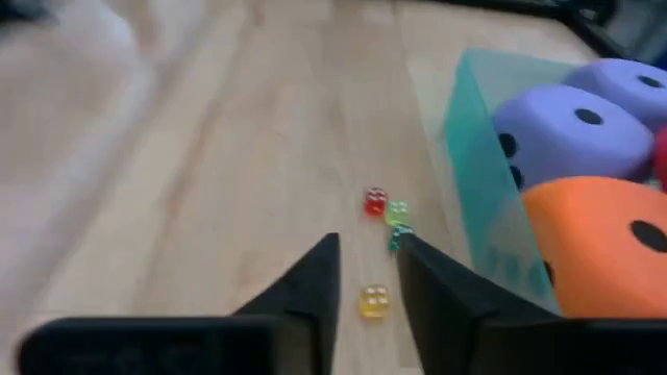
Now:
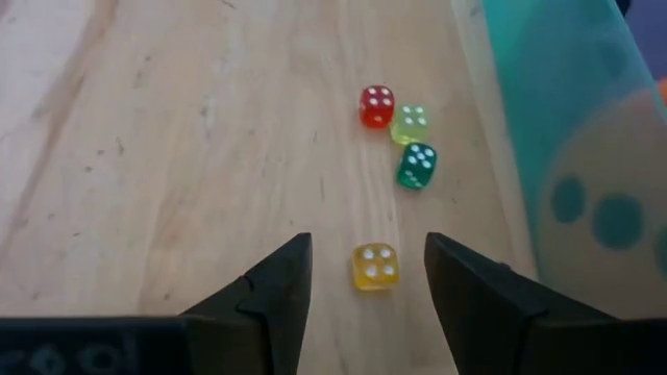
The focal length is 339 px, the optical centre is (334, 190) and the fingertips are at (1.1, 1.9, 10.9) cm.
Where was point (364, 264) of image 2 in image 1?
[367, 297]
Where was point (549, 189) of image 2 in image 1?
[484, 257]
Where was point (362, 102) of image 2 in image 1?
[365, 198]
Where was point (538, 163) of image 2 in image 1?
[480, 239]
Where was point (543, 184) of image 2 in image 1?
[481, 254]
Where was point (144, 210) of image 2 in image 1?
[230, 264]
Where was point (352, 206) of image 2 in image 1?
[359, 262]
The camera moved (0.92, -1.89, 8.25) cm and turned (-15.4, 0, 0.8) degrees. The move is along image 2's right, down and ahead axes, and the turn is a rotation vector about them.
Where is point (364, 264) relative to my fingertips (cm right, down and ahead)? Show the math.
Match in image 1: (367, 297)
Lens distortion: small
With the camera's turn undone = (367, 297) rotated by (15.4, 0, -0.8) degrees = (366, 202)
Disparity in y = 202 − 264 = -62 px
Pixels from centre = 202 − 190 = 12 px
Depth = (focal length × move down − pixels from centre × move ahead) / disparity = (339 × (-1.89) − 12 × 8.25) / (-62) = (-640.71 − 99) / (-62) = -739.71 / (-62) = 11.9 cm
Right of the camera = (x − centre x) × depth / focal length = (364 − 334) × 11.9 / 339 = 1.1 cm
Down from the camera = (y − centre y) × depth / focal length = (264 − 190) × 11.9 / 339 = 2.6 cm
From the fingertips = (right, down, depth) − fingertips = (1.1, 2.6, 11.9) − (1.1, 1.9, 10.9) = (0.0, 0.7, 1.0) cm
Between the fingers? maybe
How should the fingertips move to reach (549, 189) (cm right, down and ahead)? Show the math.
Match in image 1: (484, 257)
Lens distortion: small
With the camera's turn undone = (484, 257) rotated by (15.4, 0, -0.8) degrees = (482, 163)
Disparity in x = 482 − 549 = -67 px
Pixels from centre = 482 − 334 = 148 px
Depth = (focal length × move right − pixels from centre × move ahead) / disparity = (339 × 0.92 − 148 × 8.25) / (-67) = (311.88 − 1221) / (-67) = -909.12 / (-67) = 13.6 cm
Right of the camera = (x − centre x) × depth / focal length = (549 − 334) × 13.6 / 339 = 8.6 cm
Down from the camera = (y − centre y) × depth / focal length = (189 − 190) × 13.6 / 339 = 0.0 cm
From the fingertips = (right, down, depth) − fingertips = (8.6, 0.0, 13.6) − (1.1, 1.9, 10.9) = (7.5, -1.9, 2.7) cm
Between the fingers? no
